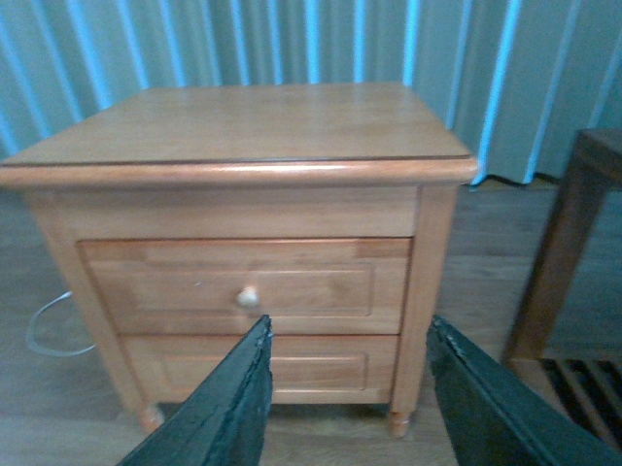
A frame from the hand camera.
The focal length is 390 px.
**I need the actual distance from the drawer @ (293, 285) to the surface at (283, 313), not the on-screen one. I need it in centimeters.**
Approximately 4.6 cm.

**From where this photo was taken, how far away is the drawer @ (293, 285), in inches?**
Approximately 18.2 in.

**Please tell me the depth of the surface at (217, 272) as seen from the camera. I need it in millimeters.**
Approximately 453 mm.

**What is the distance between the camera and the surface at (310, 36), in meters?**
Approximately 1.273 m.

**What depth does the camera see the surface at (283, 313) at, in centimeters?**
Approximately 48.7 cm.

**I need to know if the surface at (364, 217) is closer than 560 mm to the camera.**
Yes.

